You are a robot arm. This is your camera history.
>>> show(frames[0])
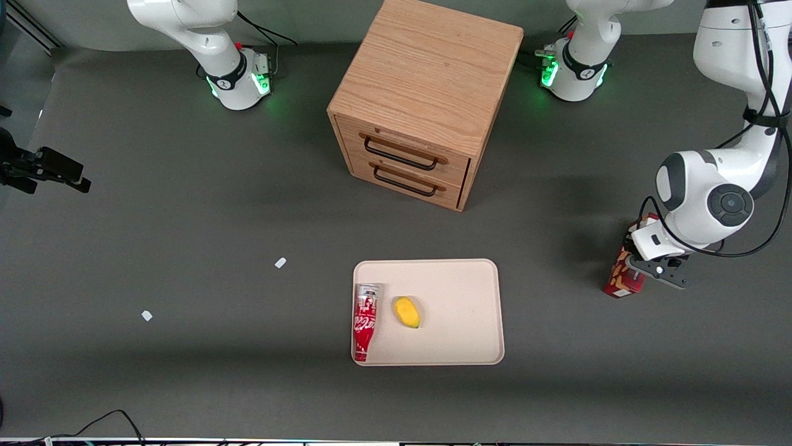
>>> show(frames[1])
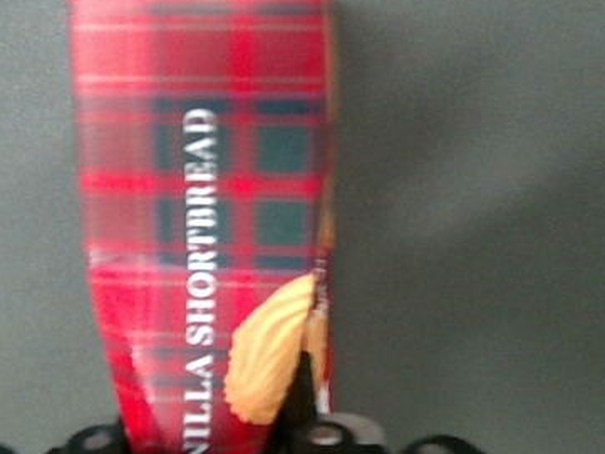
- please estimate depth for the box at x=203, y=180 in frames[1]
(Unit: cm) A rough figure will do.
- About 11 cm.
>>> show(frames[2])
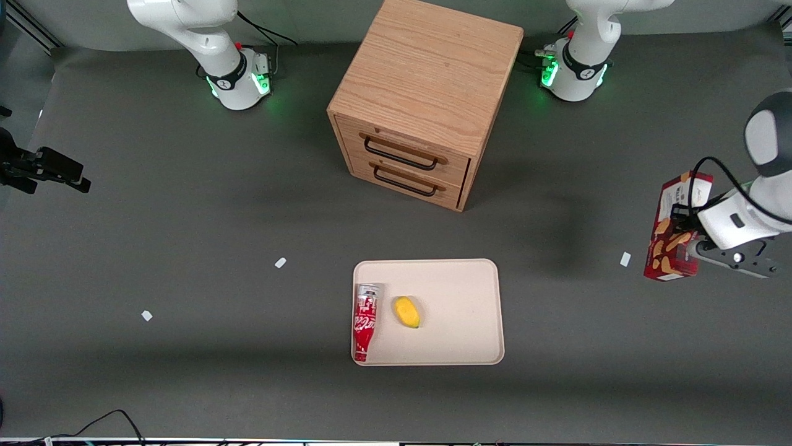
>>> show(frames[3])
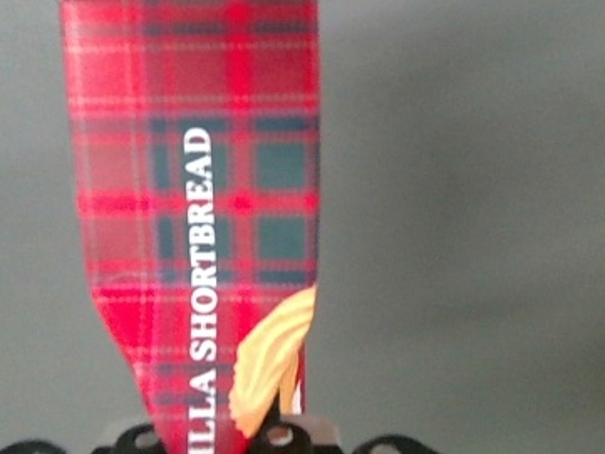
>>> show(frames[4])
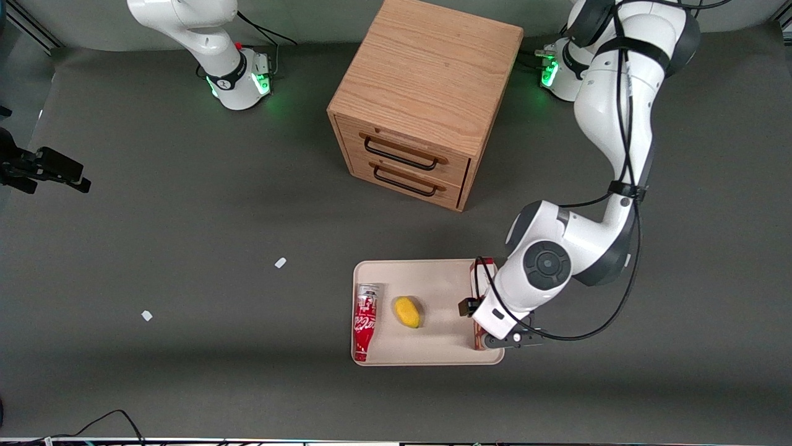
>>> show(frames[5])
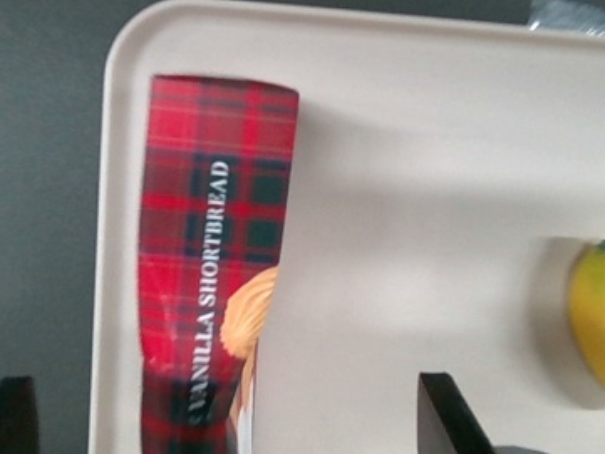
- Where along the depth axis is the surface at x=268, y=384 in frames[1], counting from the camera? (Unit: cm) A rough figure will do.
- About 12 cm.
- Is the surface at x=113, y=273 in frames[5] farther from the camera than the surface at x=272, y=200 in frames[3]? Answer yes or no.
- Yes.
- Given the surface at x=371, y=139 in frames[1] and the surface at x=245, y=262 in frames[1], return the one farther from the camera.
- The surface at x=371, y=139 in frames[1].
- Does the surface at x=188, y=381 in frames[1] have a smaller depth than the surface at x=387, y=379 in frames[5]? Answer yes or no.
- Yes.
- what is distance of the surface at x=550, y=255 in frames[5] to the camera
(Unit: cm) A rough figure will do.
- About 30 cm.
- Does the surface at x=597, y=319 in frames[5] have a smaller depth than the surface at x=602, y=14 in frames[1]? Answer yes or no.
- No.
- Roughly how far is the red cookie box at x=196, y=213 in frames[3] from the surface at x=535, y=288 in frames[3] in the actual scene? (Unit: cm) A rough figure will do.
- About 43 cm.
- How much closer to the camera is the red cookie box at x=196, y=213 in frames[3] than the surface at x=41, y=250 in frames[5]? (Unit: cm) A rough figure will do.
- 17 cm.
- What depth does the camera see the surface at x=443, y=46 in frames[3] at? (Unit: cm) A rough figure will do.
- About 42 cm.
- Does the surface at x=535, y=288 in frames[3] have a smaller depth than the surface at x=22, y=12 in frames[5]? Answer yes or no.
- No.
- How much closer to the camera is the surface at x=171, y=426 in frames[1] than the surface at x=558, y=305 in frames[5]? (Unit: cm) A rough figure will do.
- 19 cm.
